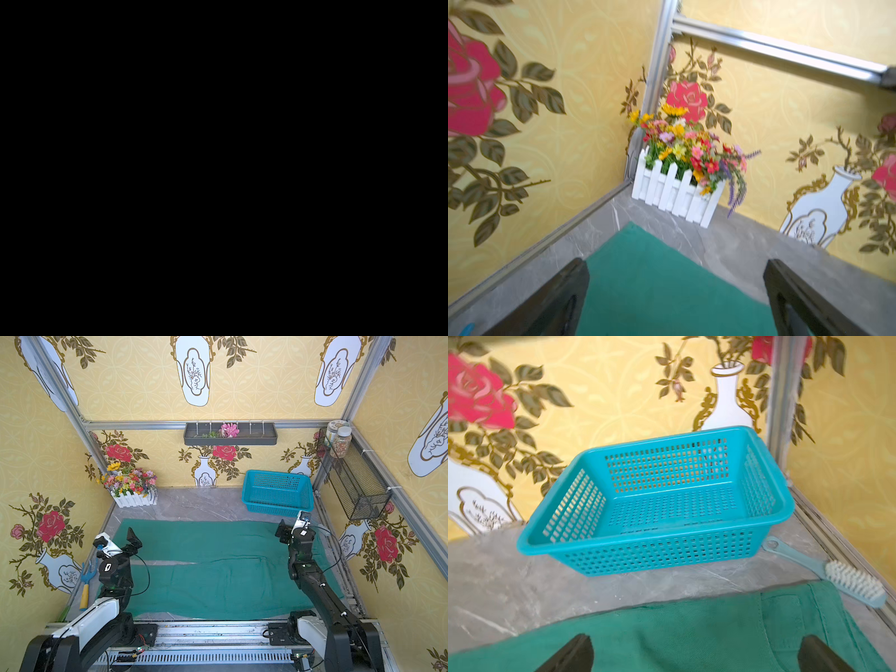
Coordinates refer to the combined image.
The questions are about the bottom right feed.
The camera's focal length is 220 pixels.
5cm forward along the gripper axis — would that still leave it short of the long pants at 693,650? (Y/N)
Y.

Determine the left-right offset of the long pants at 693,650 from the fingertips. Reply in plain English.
0.5cm to the right or so.

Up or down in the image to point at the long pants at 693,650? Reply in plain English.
Head down to aim at the long pants at 693,650.

